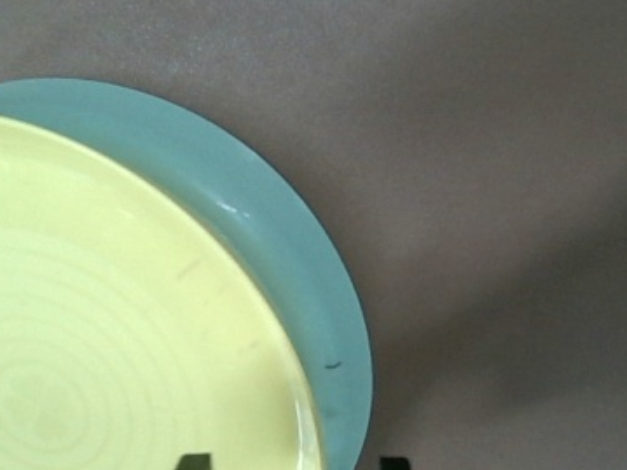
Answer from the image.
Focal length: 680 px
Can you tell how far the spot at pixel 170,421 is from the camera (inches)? 8.1 inches
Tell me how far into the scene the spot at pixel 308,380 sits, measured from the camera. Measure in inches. 7.2 inches
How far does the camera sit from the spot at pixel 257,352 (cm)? 19.2 centimeters
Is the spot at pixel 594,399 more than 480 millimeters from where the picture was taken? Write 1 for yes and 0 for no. 0
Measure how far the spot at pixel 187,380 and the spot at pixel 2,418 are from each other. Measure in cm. 6.9 centimeters
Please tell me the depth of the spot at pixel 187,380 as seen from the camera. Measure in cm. 20.1 centimeters
